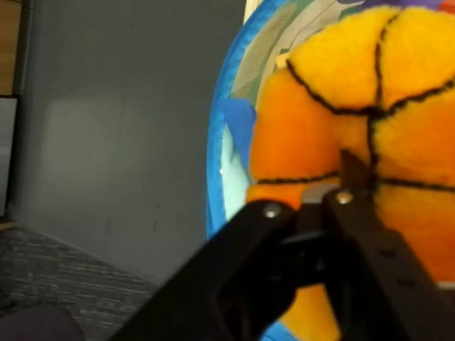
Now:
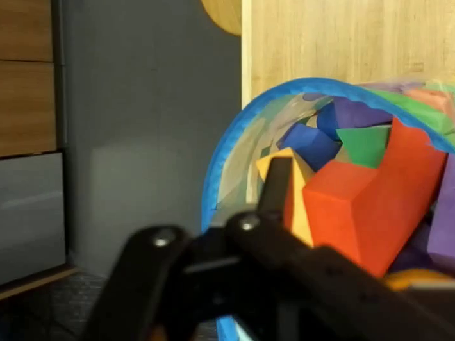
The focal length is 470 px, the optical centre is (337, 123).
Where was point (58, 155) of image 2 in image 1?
[12, 101]
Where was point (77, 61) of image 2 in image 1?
[48, 6]
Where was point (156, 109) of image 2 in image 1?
[126, 67]
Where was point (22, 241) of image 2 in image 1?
out of view
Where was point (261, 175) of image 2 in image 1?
[278, 68]
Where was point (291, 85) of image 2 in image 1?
out of view
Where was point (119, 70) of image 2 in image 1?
[92, 21]
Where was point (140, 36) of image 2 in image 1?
out of view
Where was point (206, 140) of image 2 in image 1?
[175, 104]
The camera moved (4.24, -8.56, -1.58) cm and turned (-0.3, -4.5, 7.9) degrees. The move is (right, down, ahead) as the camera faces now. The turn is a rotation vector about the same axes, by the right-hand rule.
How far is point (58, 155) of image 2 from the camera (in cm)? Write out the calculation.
Same point in image 1: (12, 101)
Lens distortion: small
With the camera's turn undone = (12, 101) rotated by (0.3, 4.5, -7.9) degrees = (64, 140)
Disparity in y = 140 - 155 = -15 px
Pixels from centre = 140 - 123 = 17 px
Depth = (focal length * move down - pixels from centre * move ahead) / disparity = (470 * (-8.56) - 17 * (-1.58)) / (-15) = (-4023.2 - (-26.86)) / (-15) = -3996.34 / (-15) = 266.4 cm
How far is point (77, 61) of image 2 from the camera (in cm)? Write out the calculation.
Same point in image 1: (48, 6)
Lens distortion: small
With the camera's turn undone = (48, 6) rotated by (0.3, 4.5, -7.9) degrees = (84, 45)
Disparity in y = 45 - 61 = -16 px
Pixels from centre = 45 - 123 = -78 px
Depth = (focal length * move down - pixels from centre * move ahead) / disparity = (470 * (-8.56) - (-78) * (-1.58)) / (-16) = (-4023.2 - 123.24) / (-16) = -4146.44 / (-16) = 259.2 cm
